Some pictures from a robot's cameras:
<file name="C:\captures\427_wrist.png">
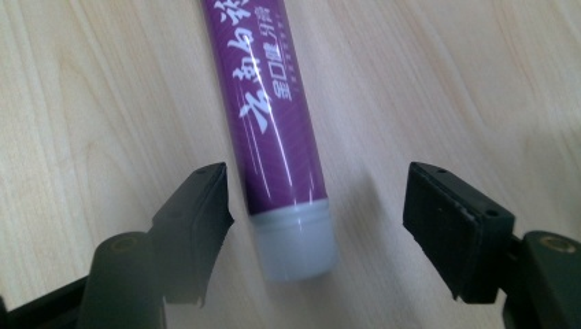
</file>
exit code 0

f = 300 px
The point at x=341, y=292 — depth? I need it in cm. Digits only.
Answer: 12.6
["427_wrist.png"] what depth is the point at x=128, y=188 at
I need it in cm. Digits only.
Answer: 12.2
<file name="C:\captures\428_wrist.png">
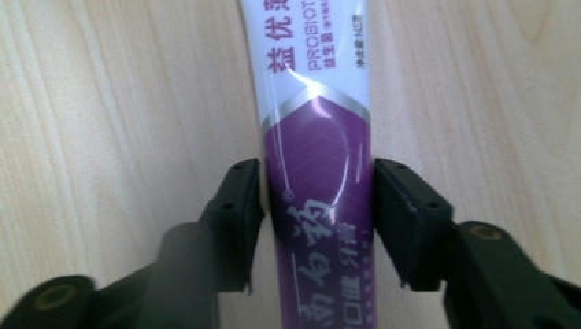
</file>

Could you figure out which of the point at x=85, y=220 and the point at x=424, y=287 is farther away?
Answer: point at x=85, y=220
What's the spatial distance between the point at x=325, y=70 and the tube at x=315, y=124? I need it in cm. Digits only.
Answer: 1.4
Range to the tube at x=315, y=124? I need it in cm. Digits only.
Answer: 7.7
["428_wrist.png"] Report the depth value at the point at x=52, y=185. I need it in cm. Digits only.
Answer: 11.3
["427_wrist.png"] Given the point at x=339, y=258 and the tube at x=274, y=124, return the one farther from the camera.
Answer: point at x=339, y=258
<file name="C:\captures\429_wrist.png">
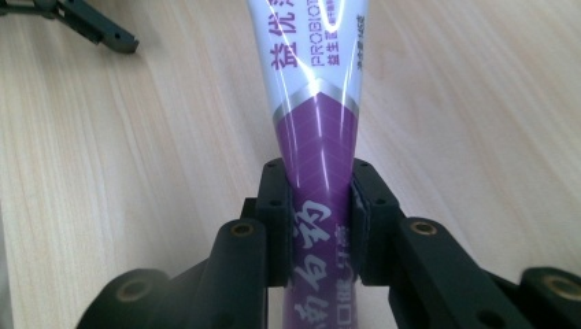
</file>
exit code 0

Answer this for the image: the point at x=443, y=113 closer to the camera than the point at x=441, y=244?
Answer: no
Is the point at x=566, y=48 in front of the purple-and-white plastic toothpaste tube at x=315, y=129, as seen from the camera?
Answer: no
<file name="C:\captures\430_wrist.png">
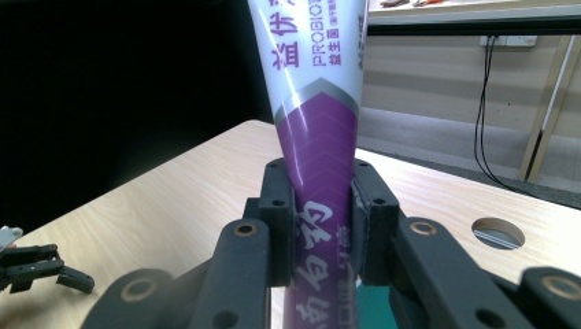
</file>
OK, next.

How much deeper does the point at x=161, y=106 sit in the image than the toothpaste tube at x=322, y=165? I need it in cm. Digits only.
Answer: 97.3
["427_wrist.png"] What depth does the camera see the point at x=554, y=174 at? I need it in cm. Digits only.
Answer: 13.4
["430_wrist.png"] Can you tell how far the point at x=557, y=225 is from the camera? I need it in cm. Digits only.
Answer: 32.8
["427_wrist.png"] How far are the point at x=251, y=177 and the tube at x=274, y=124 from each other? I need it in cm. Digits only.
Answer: 1.9
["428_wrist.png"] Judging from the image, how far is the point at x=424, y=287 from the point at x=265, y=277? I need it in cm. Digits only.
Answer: 6.6
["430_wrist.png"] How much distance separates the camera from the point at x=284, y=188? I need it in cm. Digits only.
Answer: 8.4
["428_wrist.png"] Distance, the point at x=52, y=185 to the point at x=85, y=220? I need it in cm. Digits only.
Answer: 1.8
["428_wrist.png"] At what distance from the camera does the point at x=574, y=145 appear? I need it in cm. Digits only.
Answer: 11.1
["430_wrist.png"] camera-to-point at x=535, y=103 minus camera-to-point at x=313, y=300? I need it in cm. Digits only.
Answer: 101.7
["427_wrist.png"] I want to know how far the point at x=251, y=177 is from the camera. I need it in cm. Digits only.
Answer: 9.9
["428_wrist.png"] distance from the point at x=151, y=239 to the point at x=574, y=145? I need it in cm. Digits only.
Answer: 16.3
